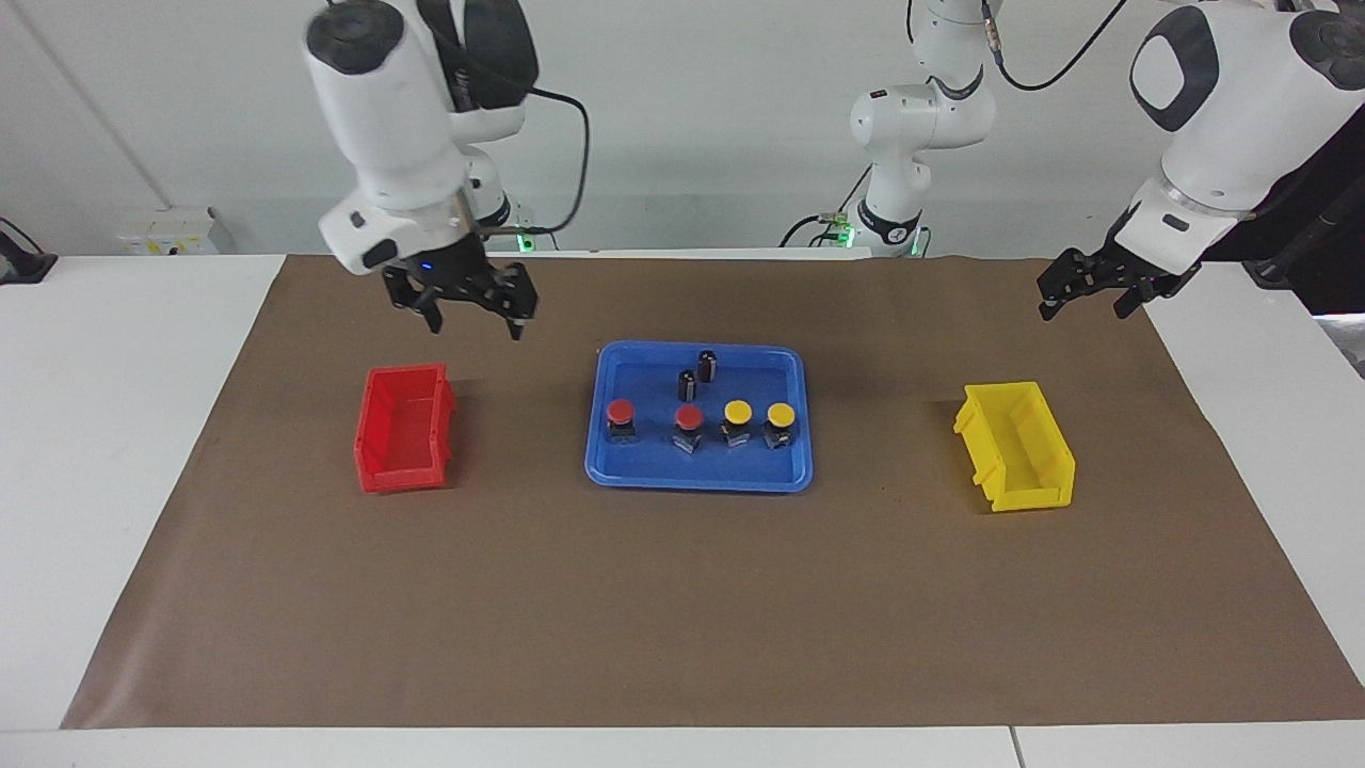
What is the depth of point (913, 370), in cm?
109.3
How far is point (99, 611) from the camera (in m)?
0.84
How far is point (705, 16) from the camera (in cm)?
149.3
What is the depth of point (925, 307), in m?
1.17
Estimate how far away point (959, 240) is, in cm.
208.3
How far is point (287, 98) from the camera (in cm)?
161.5
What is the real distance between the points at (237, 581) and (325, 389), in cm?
31.1
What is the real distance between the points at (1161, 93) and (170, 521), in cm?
127.0
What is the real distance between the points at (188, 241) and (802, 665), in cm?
201.0
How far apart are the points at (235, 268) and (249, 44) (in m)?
0.66
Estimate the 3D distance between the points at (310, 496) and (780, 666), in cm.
69.7
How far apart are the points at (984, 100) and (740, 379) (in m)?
0.62
